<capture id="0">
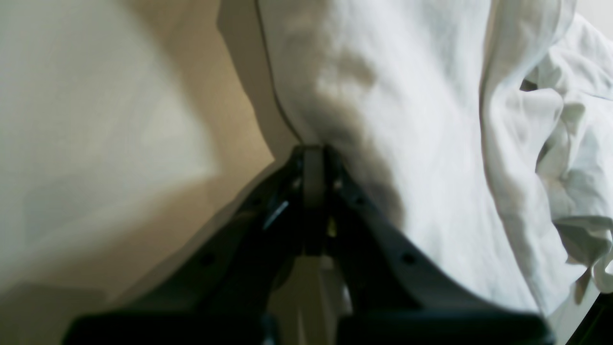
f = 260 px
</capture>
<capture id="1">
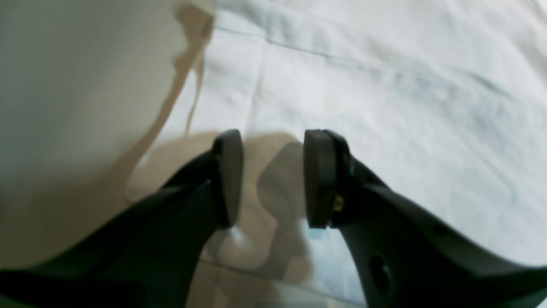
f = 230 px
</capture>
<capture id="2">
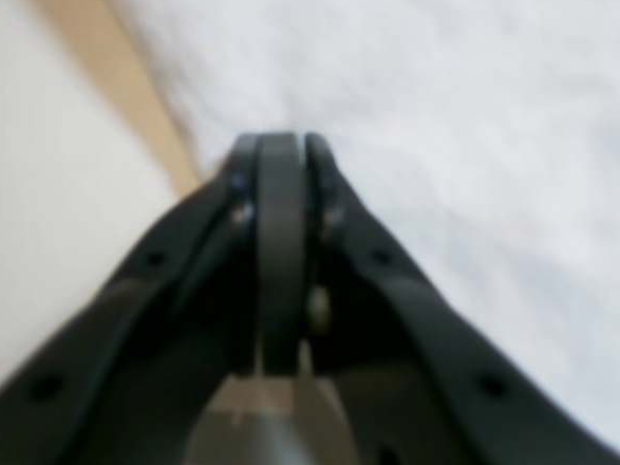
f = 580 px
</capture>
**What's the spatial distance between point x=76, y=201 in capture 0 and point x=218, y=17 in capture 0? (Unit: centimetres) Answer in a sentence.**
My estimate is 9.1 cm.

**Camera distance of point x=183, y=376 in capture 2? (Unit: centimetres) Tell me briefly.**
Maybe 8.8 cm.

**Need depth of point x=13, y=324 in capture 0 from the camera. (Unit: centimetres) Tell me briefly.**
Estimated at 8.5 cm.

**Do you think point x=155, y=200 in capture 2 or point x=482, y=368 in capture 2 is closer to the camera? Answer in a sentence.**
Point x=482, y=368 in capture 2 is closer.

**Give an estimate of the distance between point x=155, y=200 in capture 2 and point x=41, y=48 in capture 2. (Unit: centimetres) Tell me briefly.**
roughly 4.6 cm

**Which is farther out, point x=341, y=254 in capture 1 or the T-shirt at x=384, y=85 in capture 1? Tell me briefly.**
The T-shirt at x=384, y=85 in capture 1, I'd say.

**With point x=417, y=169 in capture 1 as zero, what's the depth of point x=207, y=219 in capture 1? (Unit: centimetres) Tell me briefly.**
Roughly -5.9 cm.

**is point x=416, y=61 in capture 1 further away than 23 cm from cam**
No.

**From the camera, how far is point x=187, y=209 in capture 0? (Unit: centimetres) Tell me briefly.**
10.5 cm from the camera.

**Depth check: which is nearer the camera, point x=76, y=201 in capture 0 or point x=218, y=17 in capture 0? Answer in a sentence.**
Point x=76, y=201 in capture 0 is the nearer one.

